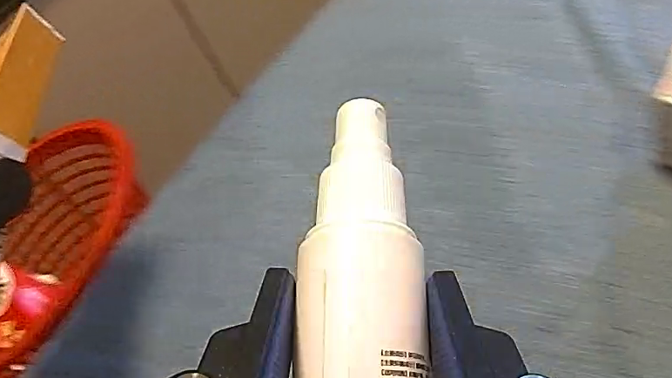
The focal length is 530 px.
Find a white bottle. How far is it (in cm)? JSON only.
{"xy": [362, 372], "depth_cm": 9.5}
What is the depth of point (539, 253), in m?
0.18
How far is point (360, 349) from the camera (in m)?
0.10
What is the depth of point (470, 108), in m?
0.24
